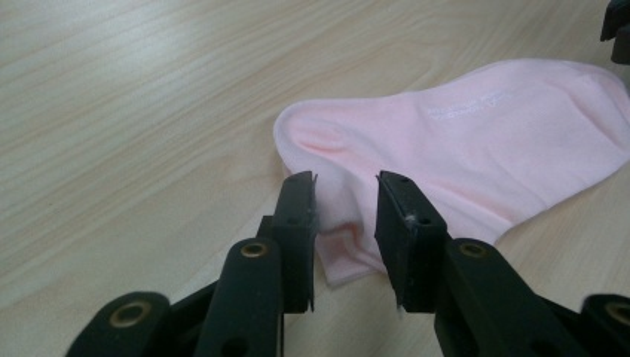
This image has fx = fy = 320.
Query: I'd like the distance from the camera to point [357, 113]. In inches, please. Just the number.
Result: 6.1
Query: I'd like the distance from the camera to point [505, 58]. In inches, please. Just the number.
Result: 7.9
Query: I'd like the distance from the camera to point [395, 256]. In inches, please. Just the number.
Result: 3.1
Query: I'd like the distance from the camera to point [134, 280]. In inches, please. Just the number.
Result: 4.6
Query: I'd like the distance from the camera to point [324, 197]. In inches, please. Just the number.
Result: 4.2
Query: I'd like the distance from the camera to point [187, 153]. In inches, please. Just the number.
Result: 5.6
